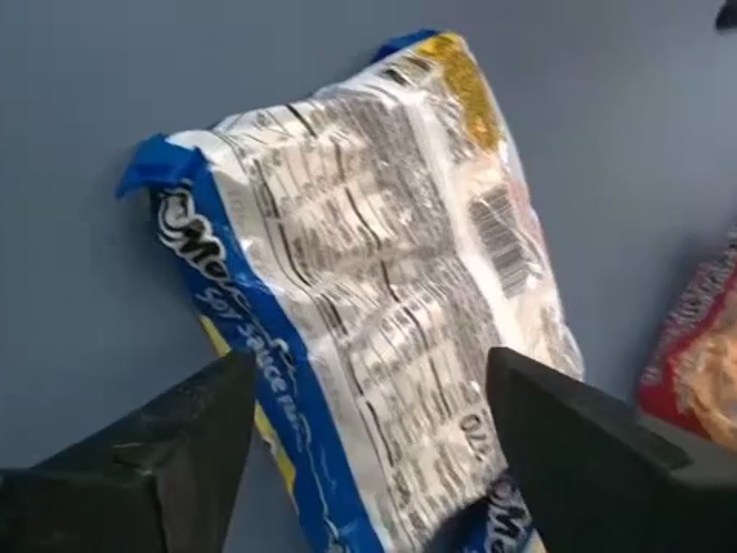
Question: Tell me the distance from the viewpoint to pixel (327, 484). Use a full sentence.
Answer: The distance from the camera to pixel (327, 484) is 114 millimetres.

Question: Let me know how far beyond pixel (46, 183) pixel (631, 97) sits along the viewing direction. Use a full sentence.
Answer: Relative to the camera, pixel (631, 97) is deeper than pixel (46, 183) by 139 millimetres.

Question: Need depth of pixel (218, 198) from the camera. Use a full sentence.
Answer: Pixel (218, 198) is at a depth of 105 millimetres.

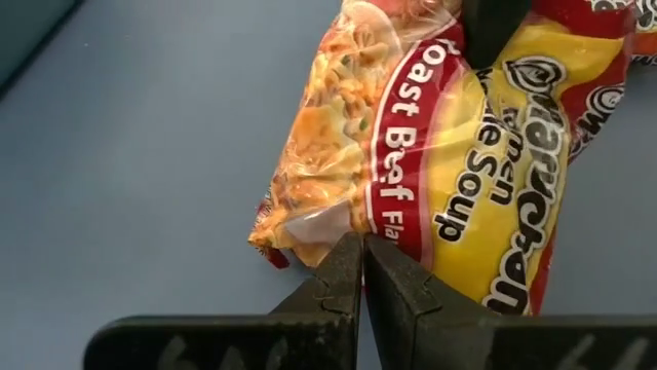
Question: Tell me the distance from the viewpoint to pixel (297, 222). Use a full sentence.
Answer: The distance from the camera to pixel (297, 222) is 106 millimetres.

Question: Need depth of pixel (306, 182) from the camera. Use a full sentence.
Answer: Pixel (306, 182) is at a depth of 108 millimetres.

